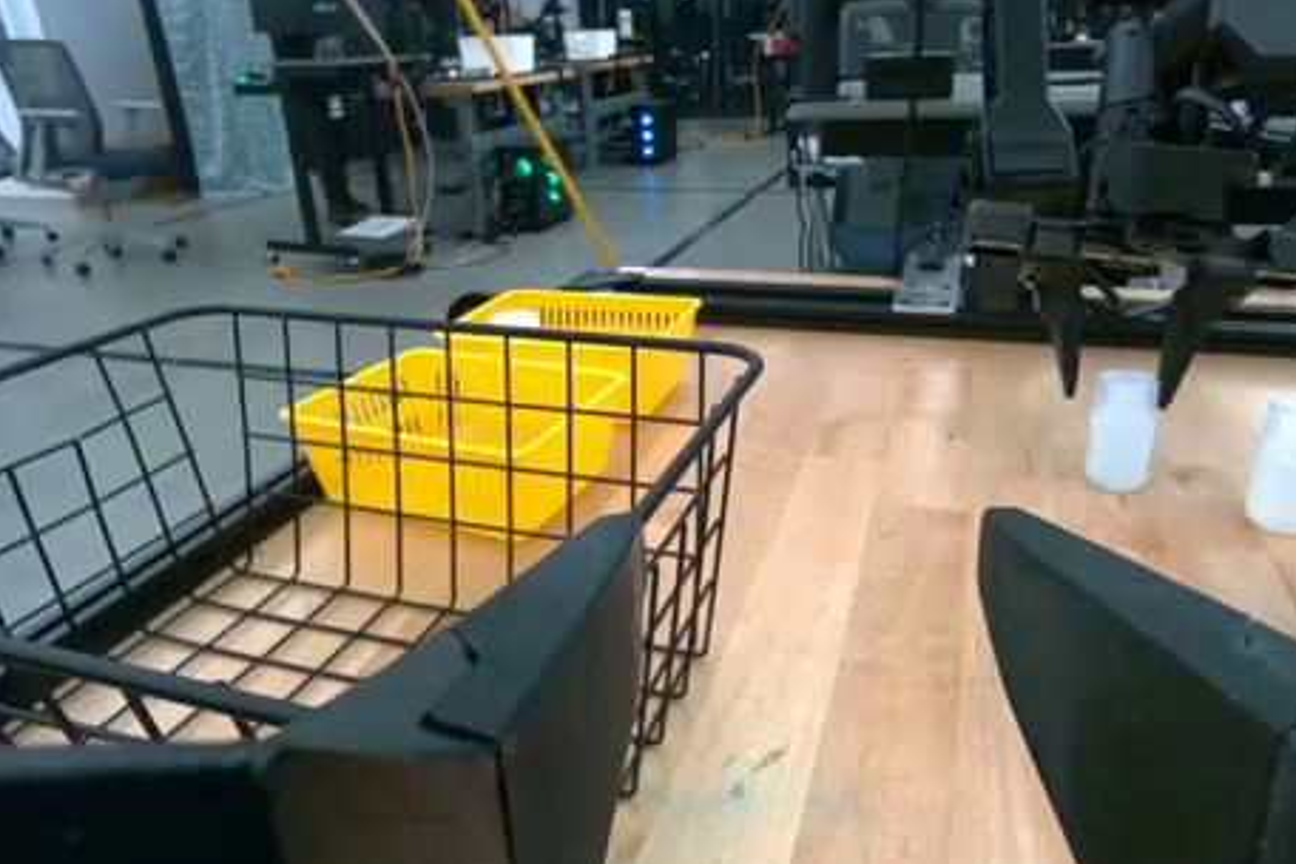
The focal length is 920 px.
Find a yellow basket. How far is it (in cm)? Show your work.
Pixel: (535, 467)
Opposite edges: (292, 424), (609, 453)
Size in the image = sqrt((609 - 292)^2 + (453 - 424)^2) = 318 px
Physical size ≈ 16.9 cm
Distance = focal length * physical size / size in the image = 920 * 16.9 / 318 = 48.9 cm
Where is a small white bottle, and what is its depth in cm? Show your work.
Pixel: (1124, 416)
Opposite edges: (1119, 491), (1127, 372)
Size in the image = sqrt((1127 - 1119)^2 + (491 - 372)^2) = 119 px
Physical size ≈ 6.6 cm
Distance = focal length * physical size / size in the image = 920 * 6.6 / 119 = 51.0 cm
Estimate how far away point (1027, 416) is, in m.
0.61
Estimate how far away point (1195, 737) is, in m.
0.07
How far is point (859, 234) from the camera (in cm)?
126.5
